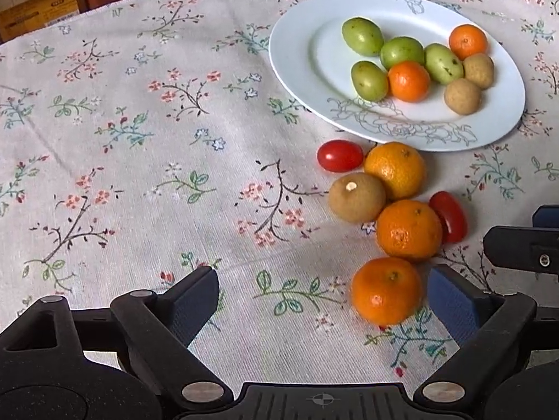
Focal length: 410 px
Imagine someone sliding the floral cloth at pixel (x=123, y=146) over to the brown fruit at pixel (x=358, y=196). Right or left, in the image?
right
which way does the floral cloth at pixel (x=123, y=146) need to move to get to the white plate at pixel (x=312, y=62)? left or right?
right
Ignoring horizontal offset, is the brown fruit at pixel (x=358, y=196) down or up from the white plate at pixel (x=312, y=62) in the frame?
down
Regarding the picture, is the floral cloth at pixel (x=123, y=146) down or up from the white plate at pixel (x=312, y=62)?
down
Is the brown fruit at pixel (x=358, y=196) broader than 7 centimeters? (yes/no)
no
